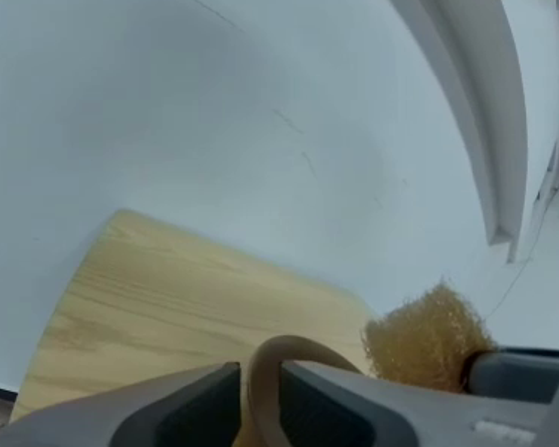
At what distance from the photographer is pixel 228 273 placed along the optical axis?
0.981ft

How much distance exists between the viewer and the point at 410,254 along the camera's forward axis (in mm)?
711

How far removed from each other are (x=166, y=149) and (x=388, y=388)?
342 mm

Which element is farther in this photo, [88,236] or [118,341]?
[88,236]

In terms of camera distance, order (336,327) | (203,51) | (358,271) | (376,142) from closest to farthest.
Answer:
(203,51) < (336,327) < (376,142) < (358,271)

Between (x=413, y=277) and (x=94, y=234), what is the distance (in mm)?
981

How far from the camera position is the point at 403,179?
0.54 m

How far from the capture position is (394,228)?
0.61m

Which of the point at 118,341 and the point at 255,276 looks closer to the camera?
the point at 118,341

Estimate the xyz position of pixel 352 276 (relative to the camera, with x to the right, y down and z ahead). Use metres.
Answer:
(0.203, 0.143, 0.601)

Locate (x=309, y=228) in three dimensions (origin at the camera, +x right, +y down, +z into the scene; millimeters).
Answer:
(62, 11, 467)

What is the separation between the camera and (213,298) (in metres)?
0.23

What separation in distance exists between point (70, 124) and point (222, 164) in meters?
0.23

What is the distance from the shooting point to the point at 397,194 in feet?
1.82

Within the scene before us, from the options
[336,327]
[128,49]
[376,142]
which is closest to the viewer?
[128,49]

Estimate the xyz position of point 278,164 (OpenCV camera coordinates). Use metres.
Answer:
(-0.002, -0.101, 0.381)

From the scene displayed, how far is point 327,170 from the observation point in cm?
43.2

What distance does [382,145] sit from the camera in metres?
0.47

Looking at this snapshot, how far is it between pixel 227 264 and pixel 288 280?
132 millimetres

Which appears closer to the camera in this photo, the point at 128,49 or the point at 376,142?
the point at 128,49

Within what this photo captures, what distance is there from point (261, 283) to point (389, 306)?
70.4cm

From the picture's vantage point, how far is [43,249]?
0.784 ft

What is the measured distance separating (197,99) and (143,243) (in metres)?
0.21
